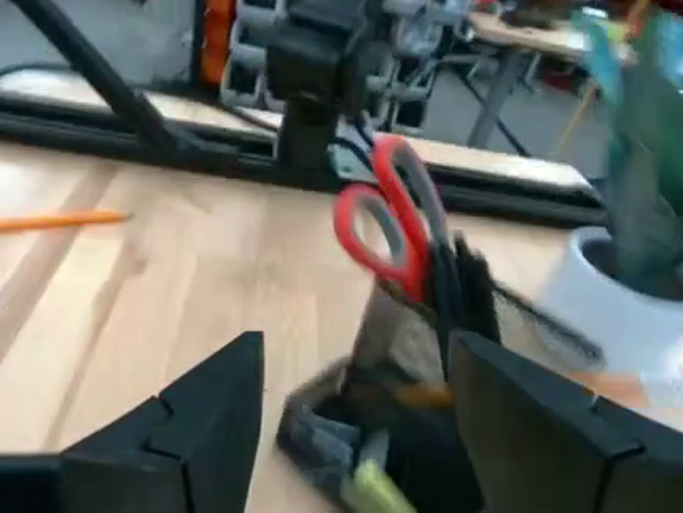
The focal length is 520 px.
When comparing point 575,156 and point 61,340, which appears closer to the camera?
point 61,340

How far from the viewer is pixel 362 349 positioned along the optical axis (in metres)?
0.284

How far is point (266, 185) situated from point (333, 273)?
0.139 m

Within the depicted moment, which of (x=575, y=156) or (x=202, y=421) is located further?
(x=575, y=156)

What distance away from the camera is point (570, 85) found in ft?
14.270

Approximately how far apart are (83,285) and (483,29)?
6.596 feet

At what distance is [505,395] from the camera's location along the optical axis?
0.082 metres

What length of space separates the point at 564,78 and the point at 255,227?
180.76 inches

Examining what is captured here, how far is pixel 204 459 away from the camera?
0.208 ft

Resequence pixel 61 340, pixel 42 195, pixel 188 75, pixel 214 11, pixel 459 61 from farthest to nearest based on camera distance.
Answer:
pixel 459 61
pixel 188 75
pixel 214 11
pixel 42 195
pixel 61 340

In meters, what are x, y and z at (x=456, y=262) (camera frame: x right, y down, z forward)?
(0.056, 0.003, 0.259)

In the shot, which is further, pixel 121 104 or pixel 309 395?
pixel 121 104

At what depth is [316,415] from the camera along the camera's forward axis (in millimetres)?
273

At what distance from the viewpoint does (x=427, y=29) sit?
1.943 m

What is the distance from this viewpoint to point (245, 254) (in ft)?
1.352

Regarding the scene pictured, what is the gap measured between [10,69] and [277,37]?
0.351 metres

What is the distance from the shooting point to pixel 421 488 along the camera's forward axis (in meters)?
0.266

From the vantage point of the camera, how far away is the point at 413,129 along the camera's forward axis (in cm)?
224.0

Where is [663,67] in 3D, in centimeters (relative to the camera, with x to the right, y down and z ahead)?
(17.1, -10.1, 28.7)

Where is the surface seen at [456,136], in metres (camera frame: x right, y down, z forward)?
(0.641, -0.678, 2.972)

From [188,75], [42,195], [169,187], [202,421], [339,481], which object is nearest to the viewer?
[202,421]

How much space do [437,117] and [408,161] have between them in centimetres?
305.5

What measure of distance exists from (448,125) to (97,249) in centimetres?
292.7
